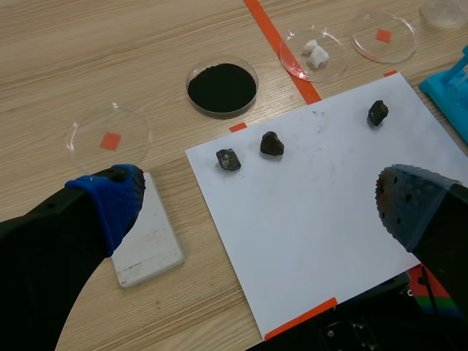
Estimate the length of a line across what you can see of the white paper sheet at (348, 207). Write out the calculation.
True span ~ 21.2 cm
Edge pixels: (306, 107), (380, 283)
Span in the image = sqrt((380 - 306)**2 + (283 - 107)**2) = 191 px
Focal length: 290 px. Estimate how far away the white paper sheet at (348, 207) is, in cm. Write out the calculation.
Depth = focal length * true span / span in the image = 290 * 21.2 / 191 = 32.2 cm
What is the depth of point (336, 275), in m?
0.280
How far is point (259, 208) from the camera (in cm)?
30.5
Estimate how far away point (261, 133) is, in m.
0.339
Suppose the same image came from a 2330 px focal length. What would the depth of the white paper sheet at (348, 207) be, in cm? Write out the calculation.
Depth = focal length * true span / span in the image = 2330 * 21.2 / 191 = 258.6 cm
